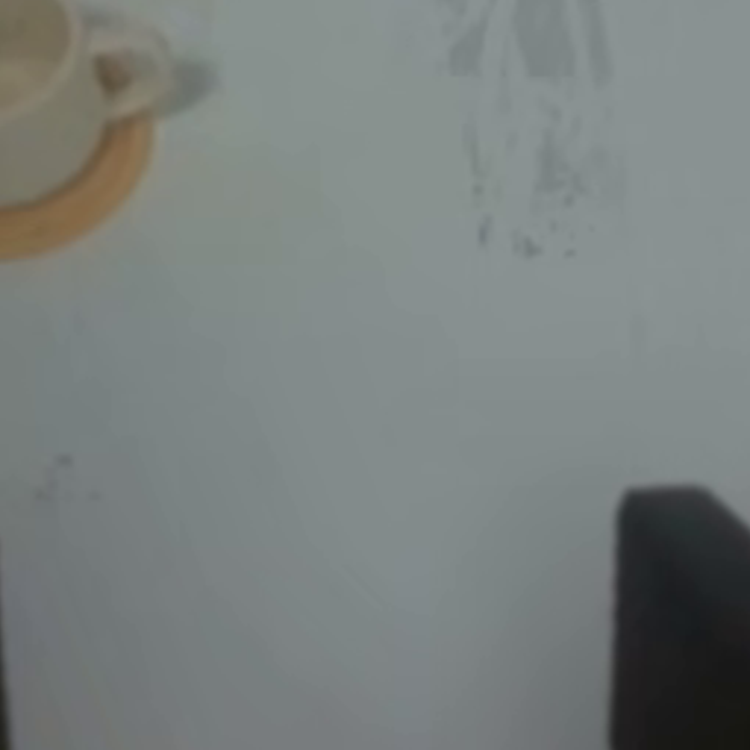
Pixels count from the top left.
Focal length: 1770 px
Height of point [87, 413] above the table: 0.0 cm.
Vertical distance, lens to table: 34.9 cm.
